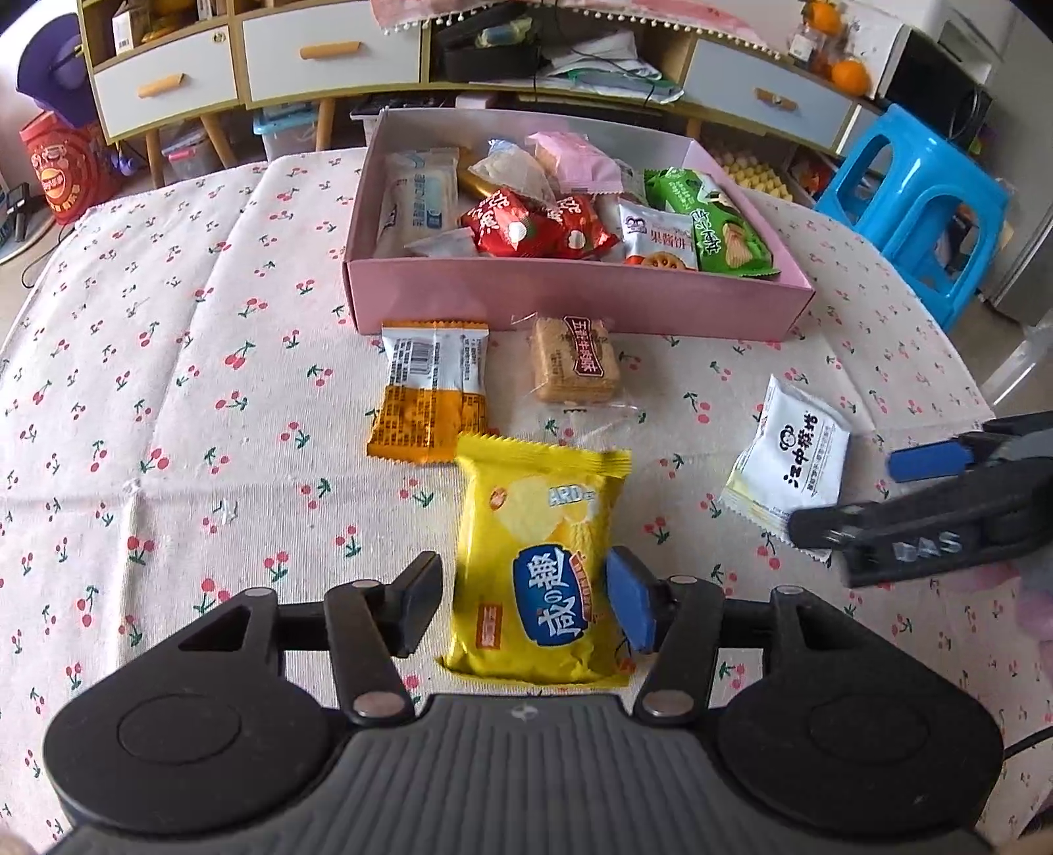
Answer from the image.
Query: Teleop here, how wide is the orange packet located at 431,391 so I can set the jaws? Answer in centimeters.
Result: about 4.2 cm
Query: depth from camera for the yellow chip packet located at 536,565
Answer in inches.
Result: about 6.0 in
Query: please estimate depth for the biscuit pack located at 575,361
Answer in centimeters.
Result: about 20.9 cm
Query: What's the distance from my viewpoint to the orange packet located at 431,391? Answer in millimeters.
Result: about 199 mm
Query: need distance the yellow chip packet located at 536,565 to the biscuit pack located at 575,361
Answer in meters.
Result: about 0.095 m
